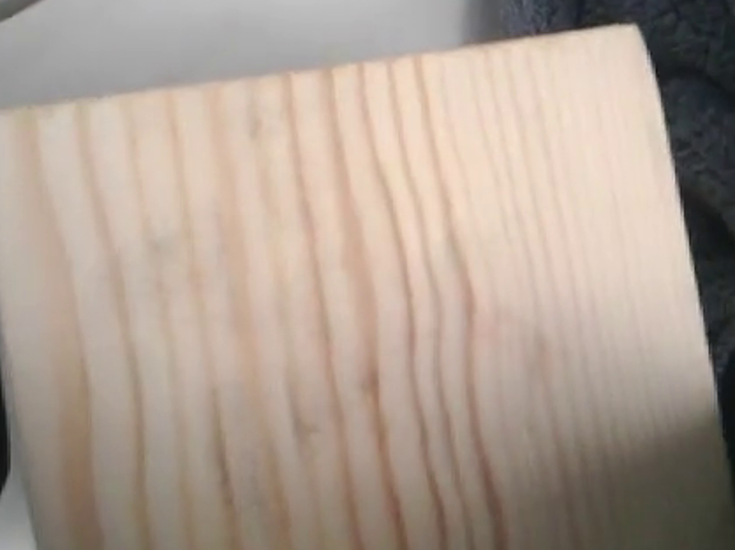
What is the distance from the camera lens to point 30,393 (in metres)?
0.093

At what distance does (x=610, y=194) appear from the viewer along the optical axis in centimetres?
10.4

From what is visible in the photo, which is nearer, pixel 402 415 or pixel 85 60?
pixel 402 415

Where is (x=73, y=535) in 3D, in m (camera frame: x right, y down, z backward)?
(-0.031, 0.027, -0.094)

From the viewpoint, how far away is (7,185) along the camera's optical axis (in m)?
0.092

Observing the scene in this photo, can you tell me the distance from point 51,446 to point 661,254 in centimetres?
7.3

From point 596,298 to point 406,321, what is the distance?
0.076 ft

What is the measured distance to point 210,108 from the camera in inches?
3.79

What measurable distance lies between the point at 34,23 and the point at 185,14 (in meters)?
0.029

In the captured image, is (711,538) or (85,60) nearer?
(711,538)

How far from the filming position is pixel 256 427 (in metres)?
0.097

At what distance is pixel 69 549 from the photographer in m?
0.094

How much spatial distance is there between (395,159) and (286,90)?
15 millimetres

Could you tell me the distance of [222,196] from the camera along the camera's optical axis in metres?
0.096

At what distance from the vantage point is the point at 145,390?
9.5 cm

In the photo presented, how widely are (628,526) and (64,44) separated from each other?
0.133 meters

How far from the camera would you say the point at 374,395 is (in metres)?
0.099

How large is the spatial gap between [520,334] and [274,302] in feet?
0.095

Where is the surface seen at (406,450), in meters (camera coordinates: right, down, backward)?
(0.004, 0.020, -0.100)

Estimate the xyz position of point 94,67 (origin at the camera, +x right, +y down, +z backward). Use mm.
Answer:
(-54, -41, -170)
